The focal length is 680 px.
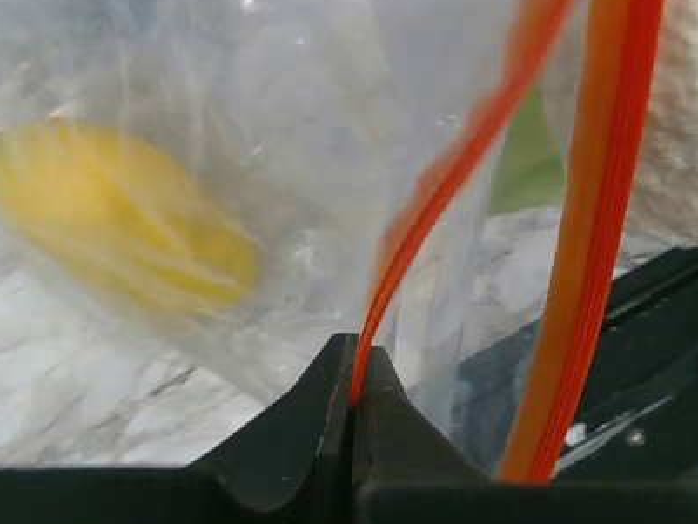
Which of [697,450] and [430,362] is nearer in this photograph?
[430,362]

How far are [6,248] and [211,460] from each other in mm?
280

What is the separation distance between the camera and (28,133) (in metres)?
0.310

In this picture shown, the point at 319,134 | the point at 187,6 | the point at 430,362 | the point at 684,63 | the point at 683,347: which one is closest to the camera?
the point at 684,63

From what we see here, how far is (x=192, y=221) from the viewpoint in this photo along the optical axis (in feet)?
1.098

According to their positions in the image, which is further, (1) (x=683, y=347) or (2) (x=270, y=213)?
(1) (x=683, y=347)

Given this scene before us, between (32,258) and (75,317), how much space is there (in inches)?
1.35

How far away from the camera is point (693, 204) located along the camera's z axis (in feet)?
0.373

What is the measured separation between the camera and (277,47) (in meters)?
0.327

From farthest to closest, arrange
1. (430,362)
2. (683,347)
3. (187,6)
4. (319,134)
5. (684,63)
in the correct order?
(683,347), (430,362), (319,134), (187,6), (684,63)

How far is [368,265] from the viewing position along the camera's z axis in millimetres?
362

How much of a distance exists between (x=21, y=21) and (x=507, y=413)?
320 millimetres

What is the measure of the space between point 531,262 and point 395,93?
122mm

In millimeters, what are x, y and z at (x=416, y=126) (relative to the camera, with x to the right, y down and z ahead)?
(35, -69, 349)

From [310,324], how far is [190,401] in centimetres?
7.4

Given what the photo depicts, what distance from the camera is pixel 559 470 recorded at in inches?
16.28

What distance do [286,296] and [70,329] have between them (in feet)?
0.347

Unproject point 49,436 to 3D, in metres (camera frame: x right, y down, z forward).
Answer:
(-0.150, 0.088, 0.347)

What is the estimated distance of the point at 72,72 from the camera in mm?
305

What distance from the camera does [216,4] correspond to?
31.7cm

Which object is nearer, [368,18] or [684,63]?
[684,63]

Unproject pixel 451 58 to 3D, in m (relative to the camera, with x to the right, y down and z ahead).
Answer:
(0.052, -0.103, 0.345)

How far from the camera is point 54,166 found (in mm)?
315
